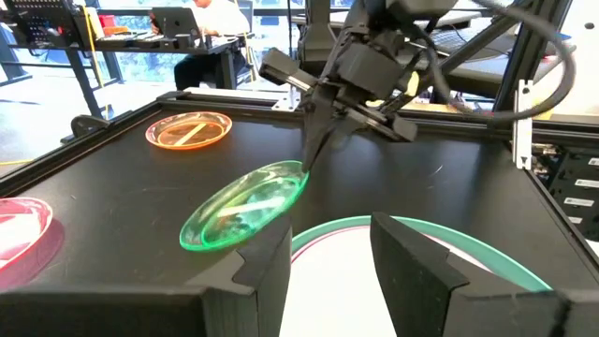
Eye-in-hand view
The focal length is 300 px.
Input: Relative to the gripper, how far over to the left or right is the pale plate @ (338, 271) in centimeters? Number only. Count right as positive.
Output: 2.1
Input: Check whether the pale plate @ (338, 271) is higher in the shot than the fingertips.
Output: Nope
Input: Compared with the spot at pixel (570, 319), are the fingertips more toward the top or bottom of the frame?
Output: Top
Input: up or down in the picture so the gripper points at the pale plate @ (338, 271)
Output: down
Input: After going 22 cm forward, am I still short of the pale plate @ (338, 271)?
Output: Nope
